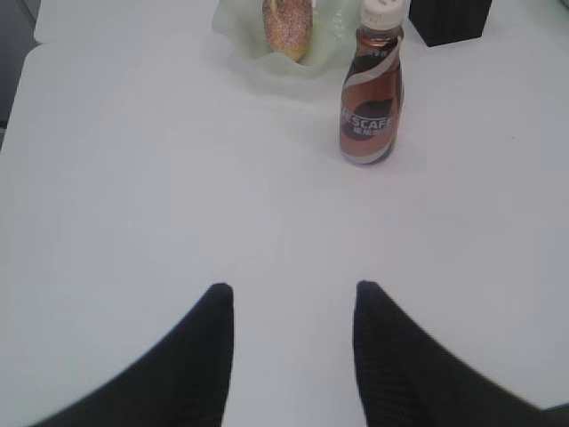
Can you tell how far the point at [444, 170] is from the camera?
44.2 centimetres

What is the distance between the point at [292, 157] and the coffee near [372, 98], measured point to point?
11.7 centimetres

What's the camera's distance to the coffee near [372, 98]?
38.1 centimetres

